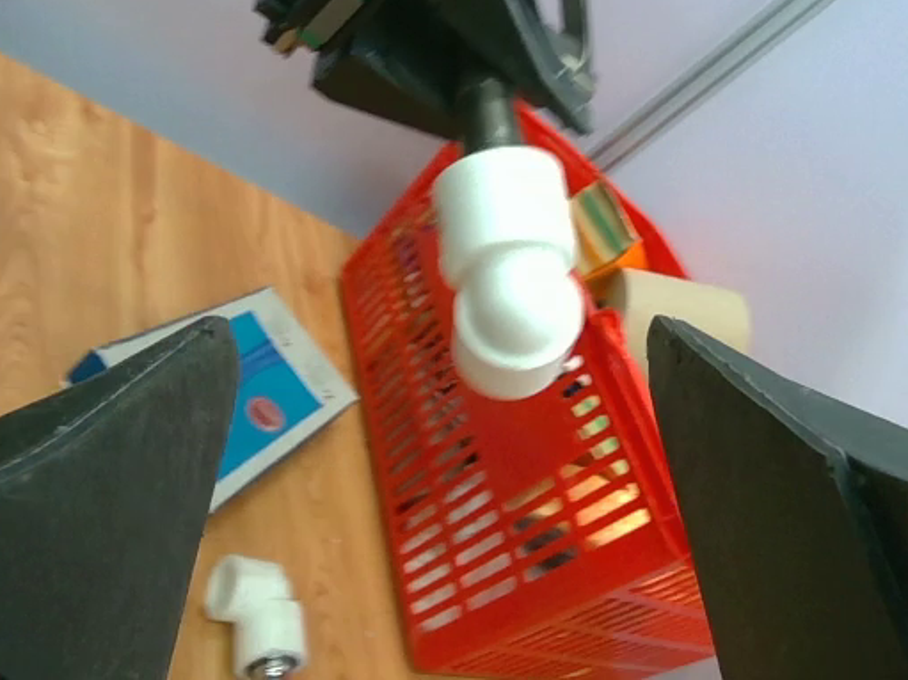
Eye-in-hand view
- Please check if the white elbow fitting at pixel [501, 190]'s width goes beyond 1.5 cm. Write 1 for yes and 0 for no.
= 1
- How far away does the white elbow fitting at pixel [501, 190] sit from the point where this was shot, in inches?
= 8.0
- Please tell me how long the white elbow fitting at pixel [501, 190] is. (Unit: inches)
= 2.7
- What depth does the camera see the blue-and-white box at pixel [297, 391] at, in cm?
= 54.6
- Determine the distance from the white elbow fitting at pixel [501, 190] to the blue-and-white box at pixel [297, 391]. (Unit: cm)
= 38.2
